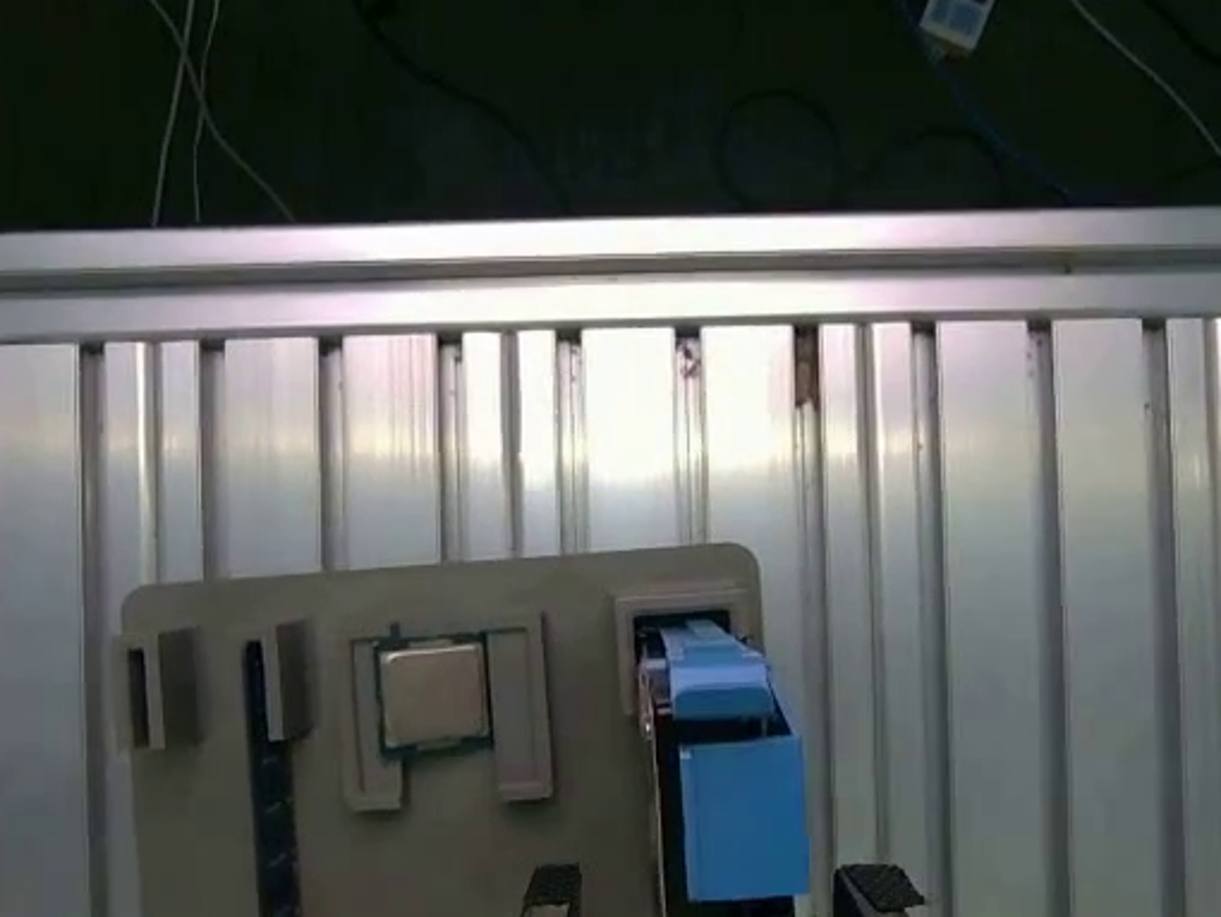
true width of the small square silver CPU chip - 0.032 metres
the small square silver CPU chip camera range - 0.297 metres
